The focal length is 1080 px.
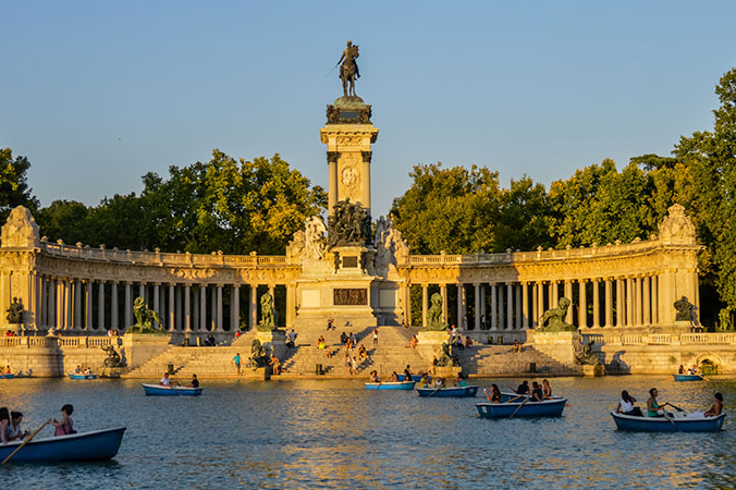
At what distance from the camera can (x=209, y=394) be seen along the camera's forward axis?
47.0m

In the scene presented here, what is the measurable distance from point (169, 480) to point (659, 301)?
192 feet

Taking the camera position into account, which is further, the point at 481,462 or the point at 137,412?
the point at 137,412

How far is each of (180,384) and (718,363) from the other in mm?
32377

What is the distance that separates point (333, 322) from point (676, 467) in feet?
156

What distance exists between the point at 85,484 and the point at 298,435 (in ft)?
29.1

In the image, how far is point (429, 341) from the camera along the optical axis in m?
61.6

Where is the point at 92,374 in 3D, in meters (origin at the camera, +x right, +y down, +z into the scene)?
(-15.69, 7.33, 61.05)

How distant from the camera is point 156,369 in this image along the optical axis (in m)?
62.4

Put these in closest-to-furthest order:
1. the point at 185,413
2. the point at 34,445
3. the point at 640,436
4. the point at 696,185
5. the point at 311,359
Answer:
1. the point at 34,445
2. the point at 640,436
3. the point at 185,413
4. the point at 311,359
5. the point at 696,185

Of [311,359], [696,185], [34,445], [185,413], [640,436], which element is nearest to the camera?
[34,445]

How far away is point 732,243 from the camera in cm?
7057

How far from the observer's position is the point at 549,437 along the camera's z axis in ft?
102

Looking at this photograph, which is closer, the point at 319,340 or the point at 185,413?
the point at 185,413

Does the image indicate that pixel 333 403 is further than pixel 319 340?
No

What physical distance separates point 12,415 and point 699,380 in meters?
39.2

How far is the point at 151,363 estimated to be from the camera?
6290 cm

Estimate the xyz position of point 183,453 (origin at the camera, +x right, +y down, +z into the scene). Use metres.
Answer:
(-4.81, 5.44, 28.02)

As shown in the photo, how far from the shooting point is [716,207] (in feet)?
241

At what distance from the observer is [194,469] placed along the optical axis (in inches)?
998

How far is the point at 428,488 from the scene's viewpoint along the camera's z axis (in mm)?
22832

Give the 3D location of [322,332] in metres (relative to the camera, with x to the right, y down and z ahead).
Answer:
(-2.92, 5.66, 69.54)

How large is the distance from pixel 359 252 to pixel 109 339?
18396 mm
